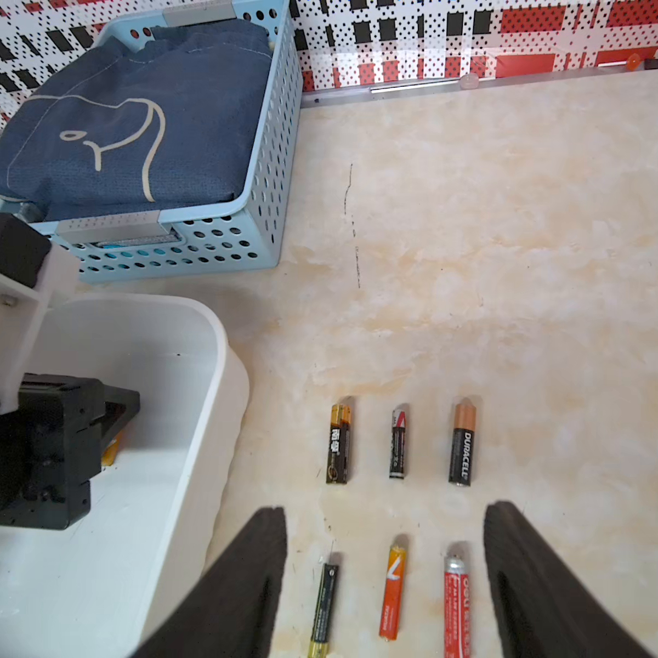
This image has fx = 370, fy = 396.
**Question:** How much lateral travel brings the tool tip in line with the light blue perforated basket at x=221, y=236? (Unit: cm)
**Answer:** 13.1 cm to the left

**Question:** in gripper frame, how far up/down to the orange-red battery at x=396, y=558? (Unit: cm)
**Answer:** 12.8 cm down

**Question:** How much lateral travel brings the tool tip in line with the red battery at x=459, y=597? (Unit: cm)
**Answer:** 4.4 cm to the right

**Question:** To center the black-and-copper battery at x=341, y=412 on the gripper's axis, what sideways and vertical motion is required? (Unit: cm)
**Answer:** 2.9 cm to the left, then 8.1 cm down

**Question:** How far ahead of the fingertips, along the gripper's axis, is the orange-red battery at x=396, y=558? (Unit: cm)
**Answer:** about 7.7 cm

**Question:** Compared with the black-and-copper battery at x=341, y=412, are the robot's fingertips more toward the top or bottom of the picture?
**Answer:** bottom

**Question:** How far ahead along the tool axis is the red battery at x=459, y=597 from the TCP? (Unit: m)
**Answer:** about 0.062 m

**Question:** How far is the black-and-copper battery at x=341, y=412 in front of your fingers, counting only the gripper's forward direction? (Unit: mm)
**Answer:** about 144 mm

